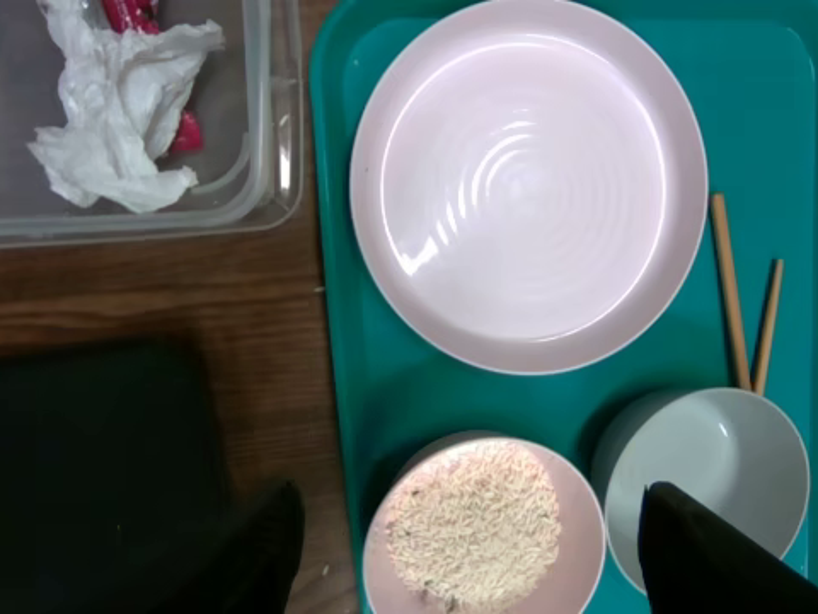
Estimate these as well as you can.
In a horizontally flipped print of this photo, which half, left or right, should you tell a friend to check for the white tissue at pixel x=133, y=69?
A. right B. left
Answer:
A. right
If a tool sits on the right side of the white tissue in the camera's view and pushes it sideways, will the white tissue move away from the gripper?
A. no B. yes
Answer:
B. yes
